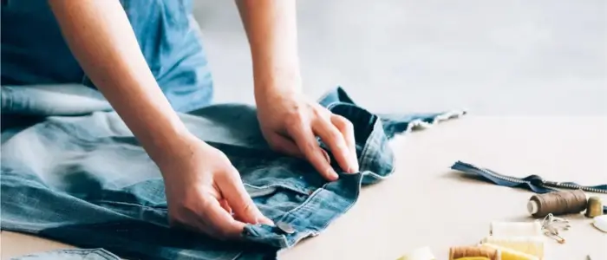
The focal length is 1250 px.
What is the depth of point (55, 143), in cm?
148.7
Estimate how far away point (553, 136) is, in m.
1.607
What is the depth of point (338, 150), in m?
1.403
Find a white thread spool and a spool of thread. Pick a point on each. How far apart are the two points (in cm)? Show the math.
White thread spool: pixel (516, 229), depth ~ 128.1 cm
Spool of thread: pixel (557, 203), depth ~ 133.2 cm
Gap across the image ~ 5.7 cm
Depth gap = 133.2 - 128.1 = 5.1 cm
Straight-line distance = sqrt(gap across the image**2 + depth gap**2) = sqrt(5.7**2 + 5.1**2) = 7.6 cm
